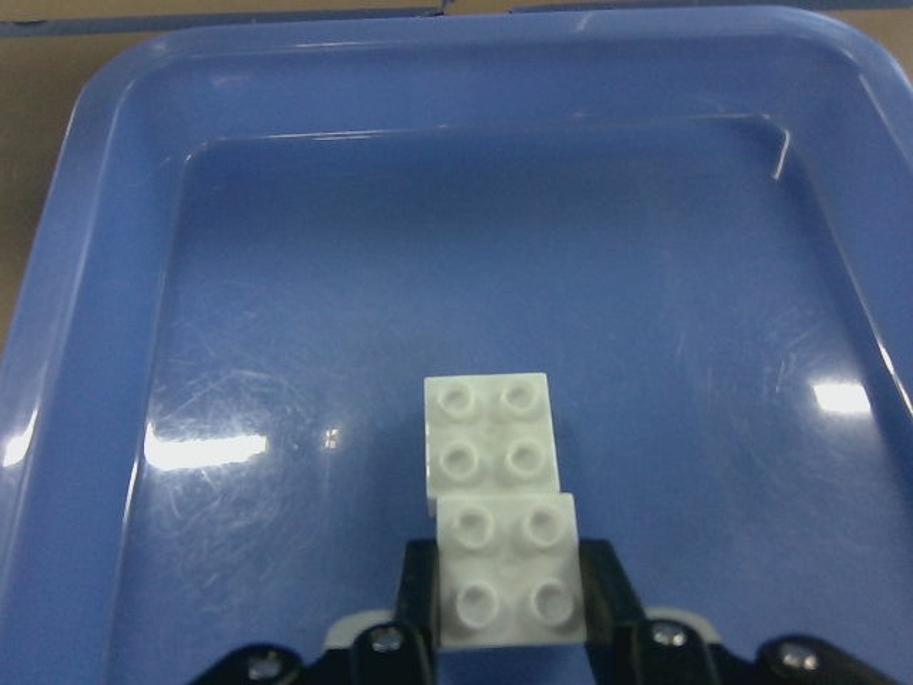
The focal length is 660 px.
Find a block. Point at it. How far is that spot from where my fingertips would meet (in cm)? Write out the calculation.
Where the fingertips would meet: pixel (508, 581), depth ≈ 16.0 cm
Block: pixel (511, 591), depth ≈ 14.4 cm
Forward = object depth − fingertip depth = 14.4 − 16.0 = -1.6 cm
Right of the fingertips ≈ 0.0 cm
Down from the fingertips ≈ -0.4 cm
Straight-line distance = √(forward² + right² + down²) = √((-1.6)² + 0.0² + (-0.4)²) = 1.6 cm
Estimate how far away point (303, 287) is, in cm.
21.0
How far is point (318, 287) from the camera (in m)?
0.210
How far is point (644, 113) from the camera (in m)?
0.245
